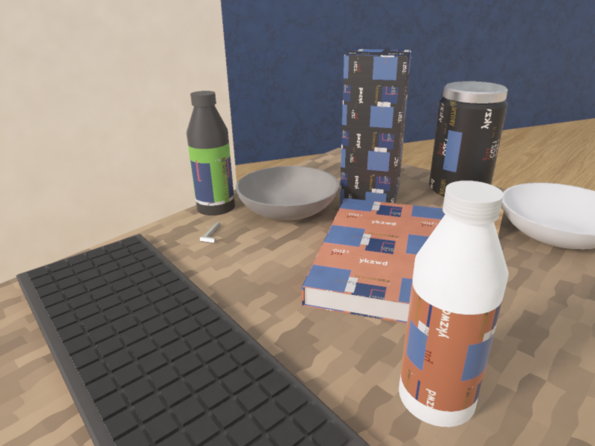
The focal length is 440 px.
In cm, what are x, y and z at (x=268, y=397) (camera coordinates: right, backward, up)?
(-2.0, -29.8, -11.8)

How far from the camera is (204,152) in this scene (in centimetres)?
54.2

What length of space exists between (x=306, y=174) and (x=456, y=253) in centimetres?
40.2

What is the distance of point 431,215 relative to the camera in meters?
0.521

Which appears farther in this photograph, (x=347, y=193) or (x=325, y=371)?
(x=347, y=193)

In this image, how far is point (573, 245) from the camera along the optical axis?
46.4 cm

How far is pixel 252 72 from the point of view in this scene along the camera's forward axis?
282.2cm

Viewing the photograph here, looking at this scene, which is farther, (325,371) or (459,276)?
(325,371)

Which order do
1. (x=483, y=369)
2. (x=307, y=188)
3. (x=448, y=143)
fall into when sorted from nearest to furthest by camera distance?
(x=483, y=369) → (x=448, y=143) → (x=307, y=188)

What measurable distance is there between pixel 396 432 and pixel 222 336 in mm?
148

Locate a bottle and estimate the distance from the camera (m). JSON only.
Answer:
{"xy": [454, 307], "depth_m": 0.250}

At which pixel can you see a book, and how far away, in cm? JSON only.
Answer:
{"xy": [370, 259], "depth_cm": 43.8}

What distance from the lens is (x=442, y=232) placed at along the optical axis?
0.825ft

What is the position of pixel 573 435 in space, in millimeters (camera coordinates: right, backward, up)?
(181, -287, -139)

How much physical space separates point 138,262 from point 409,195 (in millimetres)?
377

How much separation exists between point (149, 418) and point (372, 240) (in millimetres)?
279

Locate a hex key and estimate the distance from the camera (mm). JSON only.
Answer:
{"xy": [210, 233], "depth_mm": 528}

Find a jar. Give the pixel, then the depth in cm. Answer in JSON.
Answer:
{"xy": [467, 134], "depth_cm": 56.4}

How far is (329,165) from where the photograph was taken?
744 mm

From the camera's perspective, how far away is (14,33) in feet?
2.187

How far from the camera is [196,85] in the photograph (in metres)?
0.932
